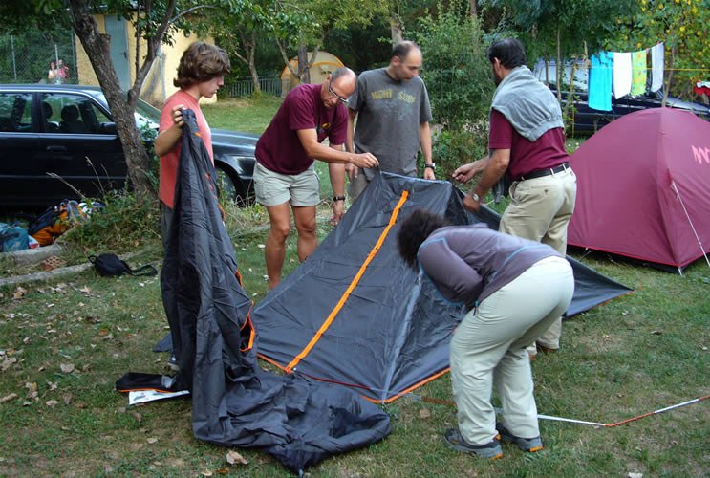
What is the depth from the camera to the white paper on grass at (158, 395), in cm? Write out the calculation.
Edge pixels: (128, 399), (188, 390)
Physical size parallel to the image plane: about 32.7 cm
Size in the image = sqrt((188 - 128)^2 + (399 - 390)^2) = 61 px
Focal length: about 690 px
Depth = focal length * physical size / size in the image = 690 * 32.7 / 61 = 369.9 cm
